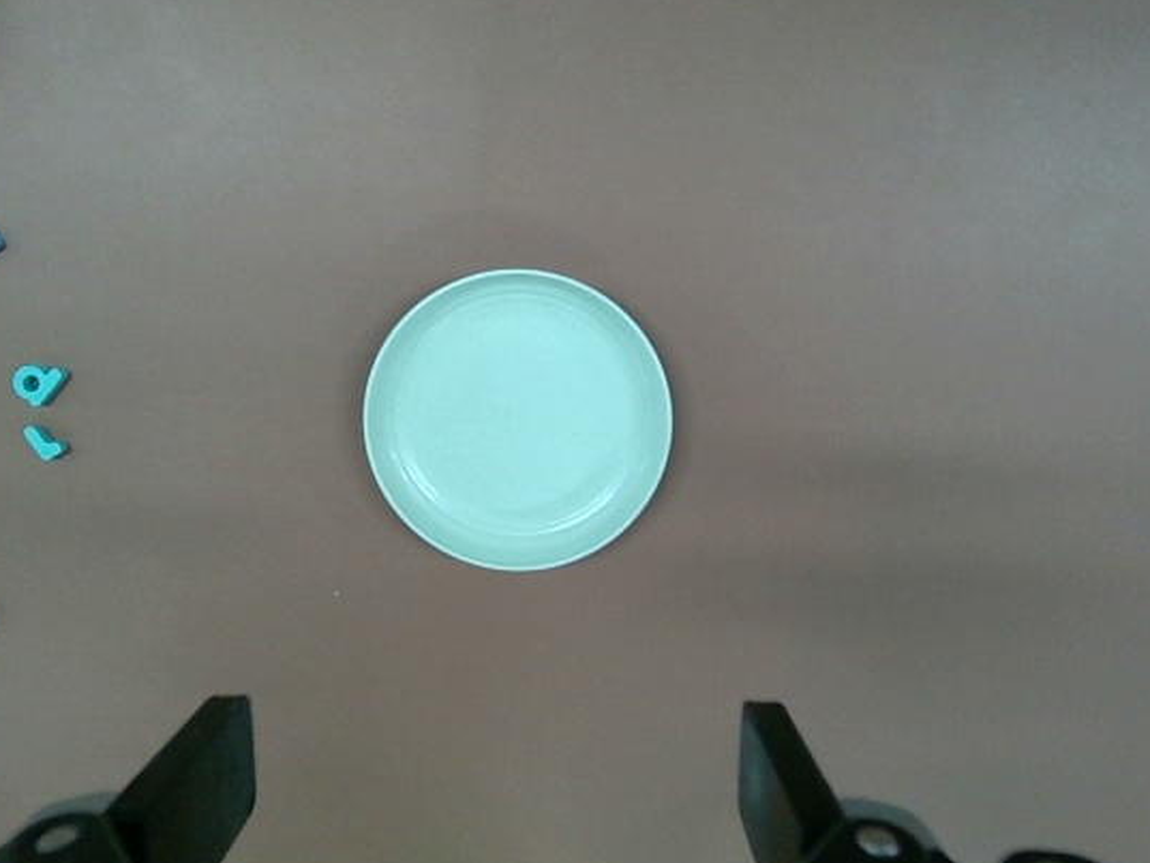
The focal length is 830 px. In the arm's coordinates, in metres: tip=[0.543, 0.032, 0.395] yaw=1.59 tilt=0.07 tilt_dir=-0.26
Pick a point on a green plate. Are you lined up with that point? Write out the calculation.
Green plate: pixel (519, 420)
Going straight down, the gripper lands at: (549, 401)
Error right in the picture ≈ -0.020 m
Error up in the picture ≈ -0.013 m
Picture right, in the arm's axes = (cos(yaw), sin(yaw)) = (cos(1.59), sin(1.59)) = (-0.019, 1.000)
Picture up, in the arm's axes = (-sin(yaw), cos(yaw)) = (-1.000, -0.019)
Move = error right · picture right + error up · picture up = -0.020 · (-0.019, 1.000) + (-0.013) · (-1.000, -0.019) = (0.013, -0.020) m
New position = tip + move = (0.543, 0.032) + (0.013, -0.020) = (0.556, 0.012) m
Distance to move = √(0.013² + (-0.020)²) = 0.024 m
Lined up (within 0.02 m)? 0.024 ≥ 0.02, so no
